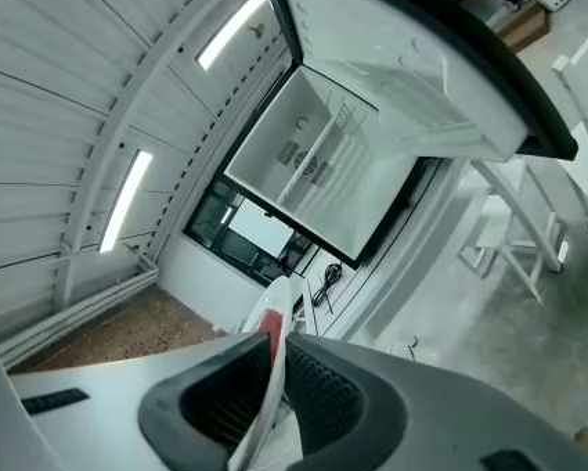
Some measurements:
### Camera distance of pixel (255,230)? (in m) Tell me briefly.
The distance between the lens and pixel (255,230) is 3.130 meters.

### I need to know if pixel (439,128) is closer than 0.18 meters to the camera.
Nope.

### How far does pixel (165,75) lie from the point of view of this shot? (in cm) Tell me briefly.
Relative to the camera, pixel (165,75) sits at a depth of 161.5 centimeters.

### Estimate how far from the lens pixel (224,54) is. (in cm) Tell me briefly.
The z-distance from the camera to pixel (224,54) is 217.4 centimeters.

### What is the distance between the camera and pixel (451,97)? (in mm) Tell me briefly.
Pixel (451,97) is at a depth of 180 millimeters.

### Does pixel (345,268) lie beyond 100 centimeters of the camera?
Nope.

